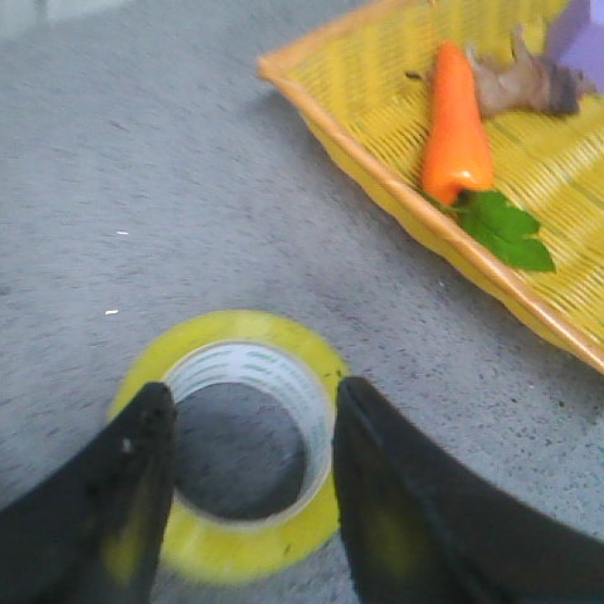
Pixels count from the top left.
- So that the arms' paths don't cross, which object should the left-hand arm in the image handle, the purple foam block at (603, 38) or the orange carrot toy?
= the orange carrot toy
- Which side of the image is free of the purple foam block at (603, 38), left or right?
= left
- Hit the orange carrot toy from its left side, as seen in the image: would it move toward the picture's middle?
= no
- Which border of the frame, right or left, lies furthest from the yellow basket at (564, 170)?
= left
